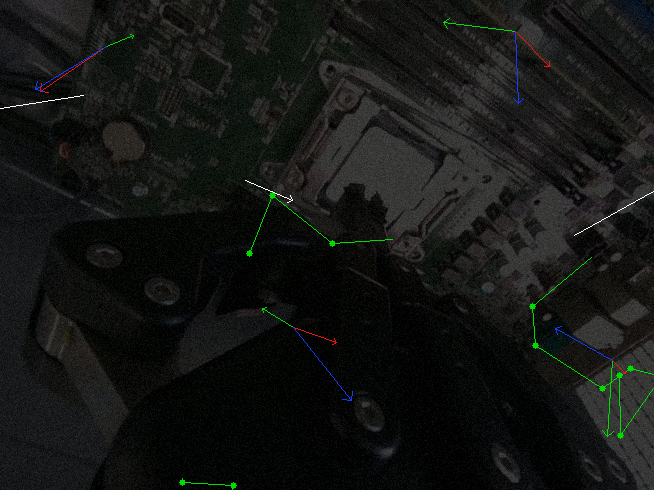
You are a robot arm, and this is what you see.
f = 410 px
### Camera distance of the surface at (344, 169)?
7.7 inches

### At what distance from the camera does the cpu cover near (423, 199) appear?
8.0 inches

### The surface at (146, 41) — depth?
6.8 inches

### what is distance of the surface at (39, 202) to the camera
7.6 inches

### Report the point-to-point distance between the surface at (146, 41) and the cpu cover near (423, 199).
5.7 inches

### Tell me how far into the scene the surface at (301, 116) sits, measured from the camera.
7.4 inches

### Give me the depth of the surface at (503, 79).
6.9 inches

